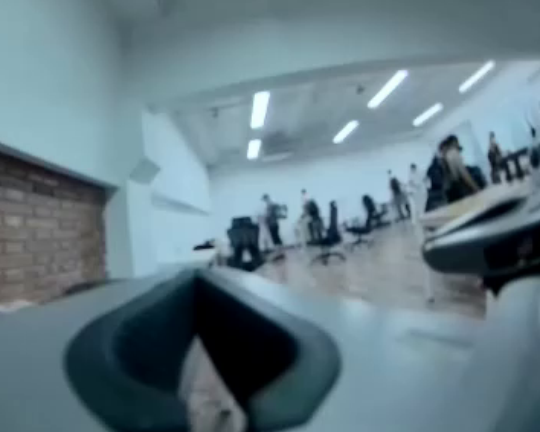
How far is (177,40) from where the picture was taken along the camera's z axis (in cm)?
155.6

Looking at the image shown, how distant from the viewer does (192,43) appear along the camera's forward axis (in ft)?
5.159

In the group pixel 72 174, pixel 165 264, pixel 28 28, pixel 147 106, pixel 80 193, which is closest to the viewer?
pixel 28 28

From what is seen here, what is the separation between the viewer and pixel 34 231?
2.354 ft

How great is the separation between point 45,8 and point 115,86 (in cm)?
86.2

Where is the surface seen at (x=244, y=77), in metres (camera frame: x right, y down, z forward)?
(-0.148, -1.096, 1.625)

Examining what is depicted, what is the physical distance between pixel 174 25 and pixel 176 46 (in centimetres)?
30.0

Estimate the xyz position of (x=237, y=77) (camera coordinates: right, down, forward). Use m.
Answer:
(-0.209, -1.099, 1.616)

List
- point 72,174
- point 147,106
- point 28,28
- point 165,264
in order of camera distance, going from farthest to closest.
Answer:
point 165,264 > point 147,106 > point 72,174 > point 28,28

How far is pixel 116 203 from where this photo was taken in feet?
4.522

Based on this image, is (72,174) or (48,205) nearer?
(48,205)

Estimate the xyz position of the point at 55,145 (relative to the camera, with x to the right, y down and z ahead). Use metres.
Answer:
(-0.988, -0.285, 0.731)

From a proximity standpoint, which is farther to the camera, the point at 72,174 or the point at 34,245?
the point at 72,174

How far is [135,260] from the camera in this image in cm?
142.0

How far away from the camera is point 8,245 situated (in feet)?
1.852

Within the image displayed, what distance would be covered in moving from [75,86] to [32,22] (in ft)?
1.469

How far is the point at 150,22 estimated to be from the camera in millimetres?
1520

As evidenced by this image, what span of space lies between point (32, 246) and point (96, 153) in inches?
26.94

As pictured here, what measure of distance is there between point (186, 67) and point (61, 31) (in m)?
1.055

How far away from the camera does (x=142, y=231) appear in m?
1.593

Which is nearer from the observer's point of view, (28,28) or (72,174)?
(28,28)

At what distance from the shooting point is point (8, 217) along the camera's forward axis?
0.565m

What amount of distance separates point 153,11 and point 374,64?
2170mm
